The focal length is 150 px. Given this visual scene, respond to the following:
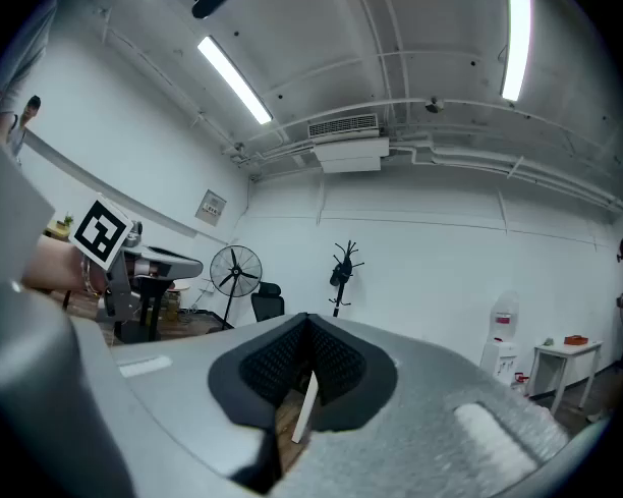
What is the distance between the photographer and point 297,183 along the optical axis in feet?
8.49

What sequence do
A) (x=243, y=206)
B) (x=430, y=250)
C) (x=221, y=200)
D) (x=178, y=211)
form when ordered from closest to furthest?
(x=430, y=250), (x=178, y=211), (x=221, y=200), (x=243, y=206)

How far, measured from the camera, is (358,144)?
5.004 ft

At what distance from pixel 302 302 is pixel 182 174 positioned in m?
2.62

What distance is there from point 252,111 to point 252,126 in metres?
0.71

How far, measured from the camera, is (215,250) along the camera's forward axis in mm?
2532

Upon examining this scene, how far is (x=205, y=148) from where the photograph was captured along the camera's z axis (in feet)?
6.47

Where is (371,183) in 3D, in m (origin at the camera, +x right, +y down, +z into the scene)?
(0.861, -0.930, 2.023)

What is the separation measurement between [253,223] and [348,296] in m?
2.08

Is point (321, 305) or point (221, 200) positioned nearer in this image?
point (321, 305)

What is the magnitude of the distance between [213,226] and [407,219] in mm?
3015

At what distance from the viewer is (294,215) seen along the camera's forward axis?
2392 millimetres

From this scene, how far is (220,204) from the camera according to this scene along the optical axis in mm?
2473

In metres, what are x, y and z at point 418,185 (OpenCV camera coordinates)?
(1.440, -0.825, 1.721)

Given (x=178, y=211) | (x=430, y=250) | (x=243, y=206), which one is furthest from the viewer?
(x=243, y=206)

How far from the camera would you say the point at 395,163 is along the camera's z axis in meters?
1.93

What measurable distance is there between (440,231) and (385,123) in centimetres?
143.8

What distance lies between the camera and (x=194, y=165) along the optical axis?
1.91m

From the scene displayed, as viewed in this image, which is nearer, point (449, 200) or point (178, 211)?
point (449, 200)

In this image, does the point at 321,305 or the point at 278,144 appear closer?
the point at 321,305

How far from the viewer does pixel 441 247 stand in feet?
4.72

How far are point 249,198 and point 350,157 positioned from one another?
2.18 meters

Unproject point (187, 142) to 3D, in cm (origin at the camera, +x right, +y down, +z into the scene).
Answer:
(-195.0, -166.3, 169.0)
